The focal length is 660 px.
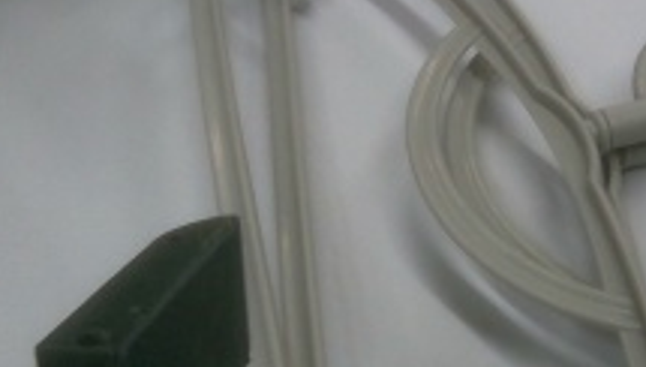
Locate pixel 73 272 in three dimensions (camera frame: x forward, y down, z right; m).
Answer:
(0.221, 0.028, -0.078)

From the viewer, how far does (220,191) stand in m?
0.226

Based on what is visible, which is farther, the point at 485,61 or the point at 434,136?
the point at 485,61

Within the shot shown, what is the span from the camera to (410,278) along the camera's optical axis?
192 mm

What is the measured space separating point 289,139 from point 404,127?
4.0 cm

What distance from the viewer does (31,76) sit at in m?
0.286

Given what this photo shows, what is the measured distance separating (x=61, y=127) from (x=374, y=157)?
0.399ft

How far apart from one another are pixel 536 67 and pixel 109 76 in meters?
0.166

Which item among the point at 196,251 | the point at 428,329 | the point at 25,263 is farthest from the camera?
the point at 25,263

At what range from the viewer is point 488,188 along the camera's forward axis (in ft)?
0.648

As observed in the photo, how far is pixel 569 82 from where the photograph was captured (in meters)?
0.223

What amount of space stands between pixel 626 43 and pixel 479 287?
0.114 meters

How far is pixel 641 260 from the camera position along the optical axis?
0.582 ft

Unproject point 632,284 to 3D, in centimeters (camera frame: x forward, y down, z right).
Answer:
(15.2, 2.5, 7.7)

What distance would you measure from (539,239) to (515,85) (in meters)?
0.053

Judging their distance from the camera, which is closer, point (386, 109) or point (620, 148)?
point (620, 148)

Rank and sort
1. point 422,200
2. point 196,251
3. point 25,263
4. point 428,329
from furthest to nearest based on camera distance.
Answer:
point 25,263
point 422,200
point 428,329
point 196,251

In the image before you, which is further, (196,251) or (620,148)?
(620,148)

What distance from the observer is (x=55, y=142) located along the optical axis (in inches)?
10.21

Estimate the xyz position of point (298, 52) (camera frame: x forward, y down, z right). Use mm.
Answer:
(261, -51, -8)

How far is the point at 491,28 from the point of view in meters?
0.220

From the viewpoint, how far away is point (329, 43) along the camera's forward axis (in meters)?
0.261

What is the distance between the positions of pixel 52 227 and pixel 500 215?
149 millimetres
